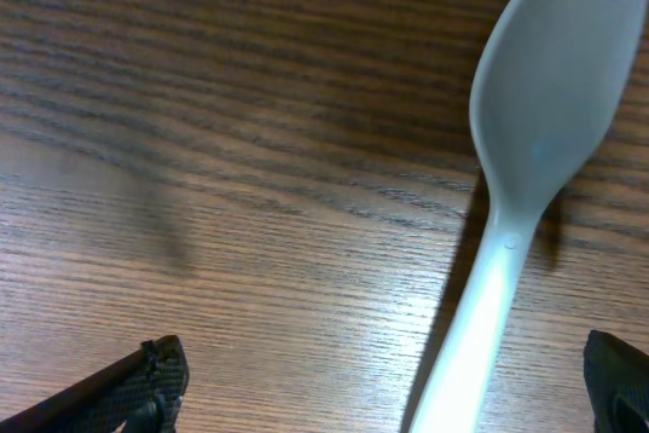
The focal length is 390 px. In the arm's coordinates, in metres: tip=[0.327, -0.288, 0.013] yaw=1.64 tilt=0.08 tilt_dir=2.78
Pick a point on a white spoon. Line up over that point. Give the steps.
White spoon: pixel (556, 59)
Where the gripper would land: (371, 305)
Offset right in the image ≈ 0.039 m
Offset up in the image ≈ 0.067 m
Image right, in the arm's axes = (cos(yaw), sin(yaw)) = (cos(1.64), sin(1.64)) = (-0.069, 0.998)
Image up, in the arm's axes = (-sin(yaw), cos(yaw)) = (-0.998, -0.069)
Move = offset right × image right + offset up × image up = 0.039 × (-0.069, 0.998) + 0.067 × (-0.998, -0.069) = (-0.070, 0.034) m
Target = tip + move = (0.327, -0.288) + (-0.070, 0.034) = (0.257, -0.254) m
Length of the move = √((-0.070)² + 0.034²) = 0.078 m
Lined up already (within 0.02 m)? 0.078 ≥ 0.02, so no
